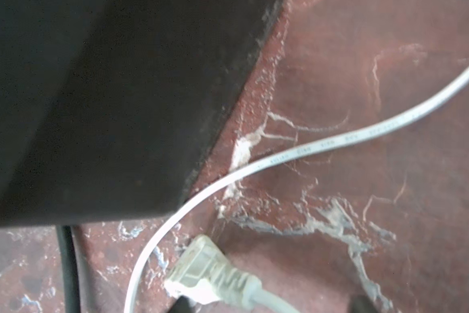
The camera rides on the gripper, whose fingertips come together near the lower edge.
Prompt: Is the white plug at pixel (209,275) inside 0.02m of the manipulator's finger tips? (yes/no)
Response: no

